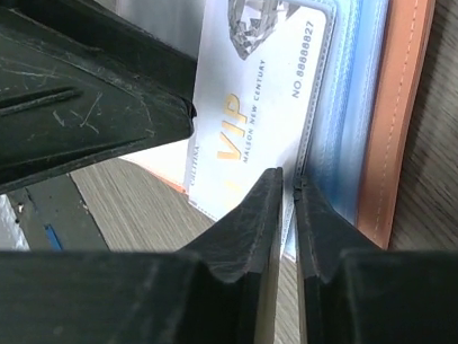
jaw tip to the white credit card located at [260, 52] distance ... 4.6 centimeters
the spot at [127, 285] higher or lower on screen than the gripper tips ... lower
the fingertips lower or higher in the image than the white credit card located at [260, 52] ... lower
